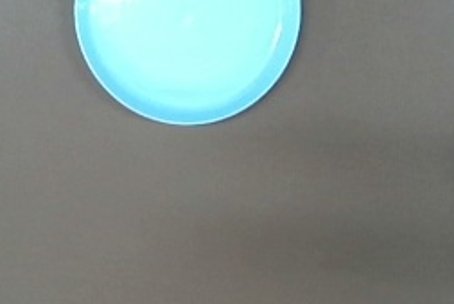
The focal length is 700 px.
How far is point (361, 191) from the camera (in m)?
0.610
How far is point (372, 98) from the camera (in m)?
0.598
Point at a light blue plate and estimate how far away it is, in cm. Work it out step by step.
Pixel: (185, 11)
Edge pixels: (76, 10), (300, 10)
Span in pixels = 300 - 76 = 224 px
Real span ≈ 18.4 cm
Distance = focal length * real span / span in pixels = 700 * 18.4 / 224 = 57.5 cm
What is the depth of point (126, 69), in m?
0.585
